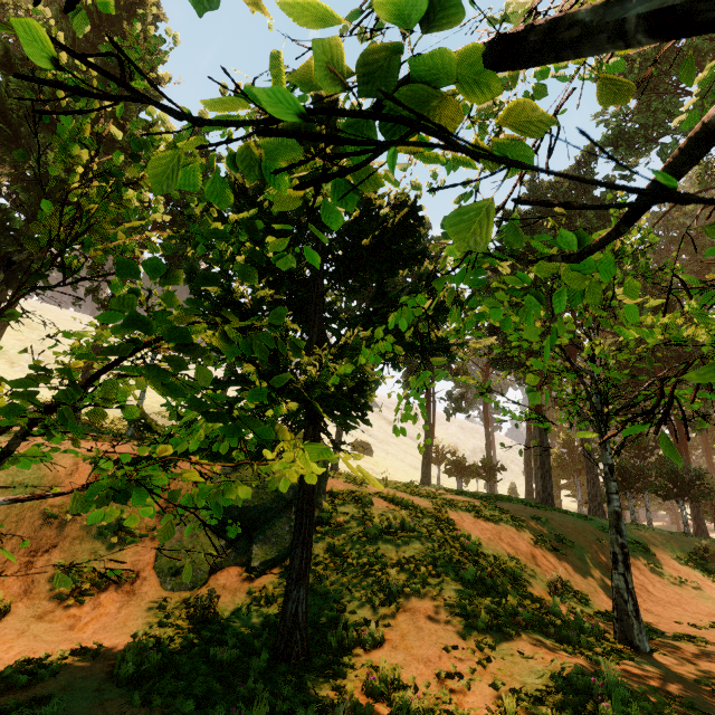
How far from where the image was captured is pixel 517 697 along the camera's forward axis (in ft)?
18.3

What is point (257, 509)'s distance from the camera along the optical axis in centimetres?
1091

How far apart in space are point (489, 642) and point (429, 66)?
9349 millimetres

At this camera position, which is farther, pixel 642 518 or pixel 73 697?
pixel 642 518

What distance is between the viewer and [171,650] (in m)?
6.89

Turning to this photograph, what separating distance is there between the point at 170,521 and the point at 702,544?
2506 cm

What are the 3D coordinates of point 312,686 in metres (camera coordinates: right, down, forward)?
(-0.74, 5.41, 5.88)

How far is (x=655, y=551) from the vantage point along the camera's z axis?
17031mm

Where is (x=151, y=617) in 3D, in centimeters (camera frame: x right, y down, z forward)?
(-464, 585, 805)

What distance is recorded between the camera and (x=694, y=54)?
27.3 m

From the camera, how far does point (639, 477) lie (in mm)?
28391

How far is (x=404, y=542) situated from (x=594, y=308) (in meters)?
10.9

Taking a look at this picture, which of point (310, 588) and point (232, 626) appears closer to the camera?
point (232, 626)

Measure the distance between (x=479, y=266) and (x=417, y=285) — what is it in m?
4.38

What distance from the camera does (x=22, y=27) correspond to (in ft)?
3.49

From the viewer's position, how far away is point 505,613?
8.43 m

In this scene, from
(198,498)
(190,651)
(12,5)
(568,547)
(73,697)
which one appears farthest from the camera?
(12,5)

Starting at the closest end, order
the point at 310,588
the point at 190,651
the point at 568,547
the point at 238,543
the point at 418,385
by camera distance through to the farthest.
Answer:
1. the point at 418,385
2. the point at 190,651
3. the point at 310,588
4. the point at 238,543
5. the point at 568,547

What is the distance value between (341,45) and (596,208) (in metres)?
0.75

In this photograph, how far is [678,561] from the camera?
16.7 meters

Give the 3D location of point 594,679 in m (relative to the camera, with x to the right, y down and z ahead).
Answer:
(3.67, 4.98, 5.53)

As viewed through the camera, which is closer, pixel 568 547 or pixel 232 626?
pixel 232 626

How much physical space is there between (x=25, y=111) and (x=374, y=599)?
28.2 meters
